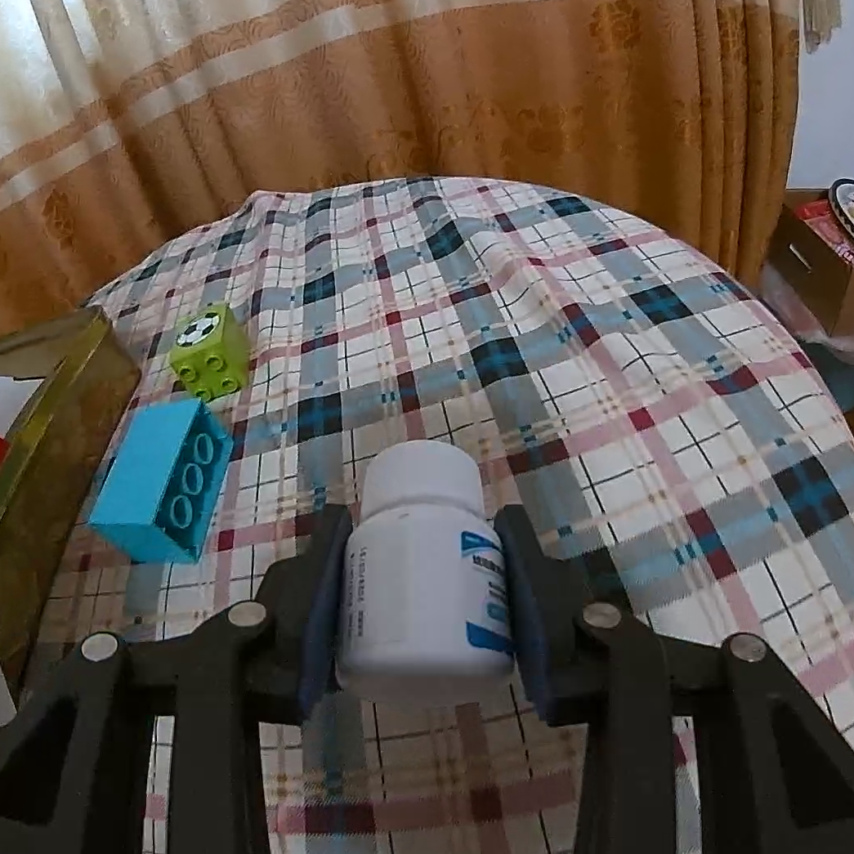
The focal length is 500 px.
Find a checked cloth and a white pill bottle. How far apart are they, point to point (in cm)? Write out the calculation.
Checked cloth: at (619, 388), depth: about 17.8 cm
White pill bottle: at (424, 595), depth: about 8.6 cm
Gap across the image: about 8.3 cm
Depth gap = 17.8 - 8.6 = 9.2 cm
Straight-line distance = sqrt(gap across the image^2 + depth gap^2) = sqrt(8.3^2 + 9.2^2) = 12.4 cm
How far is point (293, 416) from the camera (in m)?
0.222
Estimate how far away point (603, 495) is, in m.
0.152
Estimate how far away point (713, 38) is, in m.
0.434
